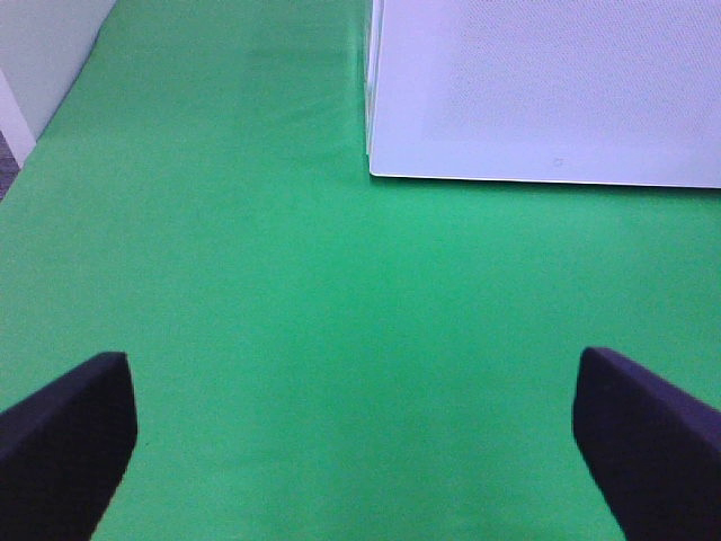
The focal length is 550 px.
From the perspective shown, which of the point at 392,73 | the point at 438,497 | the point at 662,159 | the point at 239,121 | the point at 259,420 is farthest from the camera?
the point at 239,121

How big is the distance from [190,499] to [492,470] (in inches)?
7.52

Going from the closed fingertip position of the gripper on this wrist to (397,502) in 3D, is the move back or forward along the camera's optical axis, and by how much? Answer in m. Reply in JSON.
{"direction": "forward", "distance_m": 0.227}

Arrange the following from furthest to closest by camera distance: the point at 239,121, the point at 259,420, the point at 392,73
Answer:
the point at 239,121 → the point at 392,73 → the point at 259,420

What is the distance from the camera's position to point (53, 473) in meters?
0.091

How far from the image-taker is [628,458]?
0.336 feet

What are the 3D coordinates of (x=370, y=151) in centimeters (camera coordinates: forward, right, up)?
(51.7, 1.1, 8.8)

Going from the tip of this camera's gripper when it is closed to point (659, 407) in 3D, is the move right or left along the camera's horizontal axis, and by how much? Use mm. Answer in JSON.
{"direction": "right", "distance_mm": 50}

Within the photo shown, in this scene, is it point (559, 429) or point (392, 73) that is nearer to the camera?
point (559, 429)

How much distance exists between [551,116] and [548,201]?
0.279ft

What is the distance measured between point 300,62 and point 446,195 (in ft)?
0.929

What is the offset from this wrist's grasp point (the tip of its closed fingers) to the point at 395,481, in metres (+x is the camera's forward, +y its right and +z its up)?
(0.235, 0.024, -0.118)

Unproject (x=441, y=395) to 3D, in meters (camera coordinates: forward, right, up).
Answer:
(0.397, 0.059, -0.106)

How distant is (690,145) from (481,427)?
13.06 inches

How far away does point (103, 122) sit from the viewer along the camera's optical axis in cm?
60.0

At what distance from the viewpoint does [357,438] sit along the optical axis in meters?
0.373

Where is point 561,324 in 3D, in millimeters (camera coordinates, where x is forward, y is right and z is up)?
(441, 160, -62)

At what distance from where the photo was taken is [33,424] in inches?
3.41

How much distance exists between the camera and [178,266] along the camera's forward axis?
469 millimetres

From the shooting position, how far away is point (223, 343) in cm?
42.1

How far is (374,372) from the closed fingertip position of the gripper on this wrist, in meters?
0.294

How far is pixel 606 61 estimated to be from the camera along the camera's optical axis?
17.83 inches

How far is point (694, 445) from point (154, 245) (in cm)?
46.2

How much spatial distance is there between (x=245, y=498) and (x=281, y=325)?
0.422ft

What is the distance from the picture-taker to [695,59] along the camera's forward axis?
452 mm

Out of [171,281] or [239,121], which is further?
[239,121]

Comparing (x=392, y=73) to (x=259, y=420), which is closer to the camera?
(x=259, y=420)
